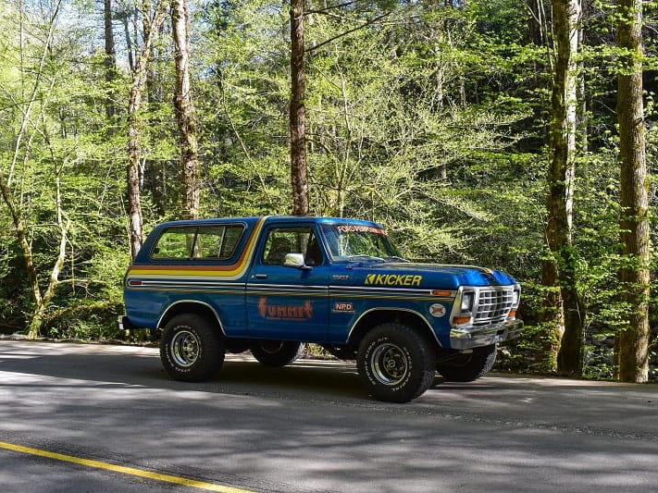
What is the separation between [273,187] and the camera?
2043cm

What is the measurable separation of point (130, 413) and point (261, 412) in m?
1.41

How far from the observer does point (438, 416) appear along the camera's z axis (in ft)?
23.0

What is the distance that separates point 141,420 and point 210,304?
241 cm

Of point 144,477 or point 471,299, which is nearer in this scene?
point 144,477

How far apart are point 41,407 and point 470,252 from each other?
1544cm

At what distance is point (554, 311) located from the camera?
12.2 meters

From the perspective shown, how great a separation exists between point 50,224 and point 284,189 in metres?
7.44

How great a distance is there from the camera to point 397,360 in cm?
774

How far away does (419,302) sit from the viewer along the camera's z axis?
7478 mm

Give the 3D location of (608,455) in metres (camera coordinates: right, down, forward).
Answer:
(2.33, 1.74, 5.46)

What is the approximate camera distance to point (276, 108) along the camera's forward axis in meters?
21.5

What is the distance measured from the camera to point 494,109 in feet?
64.8

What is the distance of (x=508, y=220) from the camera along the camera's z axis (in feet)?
64.0

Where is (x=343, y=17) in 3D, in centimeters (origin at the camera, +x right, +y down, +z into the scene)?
(28, -433, 1243)

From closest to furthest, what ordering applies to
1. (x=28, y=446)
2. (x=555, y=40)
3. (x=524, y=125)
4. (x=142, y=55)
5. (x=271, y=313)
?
(x=28, y=446) < (x=271, y=313) < (x=555, y=40) < (x=142, y=55) < (x=524, y=125)

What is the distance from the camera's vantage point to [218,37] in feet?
67.4

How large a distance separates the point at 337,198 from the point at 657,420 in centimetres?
1239

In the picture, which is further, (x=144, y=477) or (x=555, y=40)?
(x=555, y=40)

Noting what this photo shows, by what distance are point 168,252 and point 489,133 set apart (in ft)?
39.1

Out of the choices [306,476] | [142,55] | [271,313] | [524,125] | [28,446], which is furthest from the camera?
[524,125]

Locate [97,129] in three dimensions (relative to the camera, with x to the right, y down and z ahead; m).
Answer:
(-8.01, -4.04, 22.95)
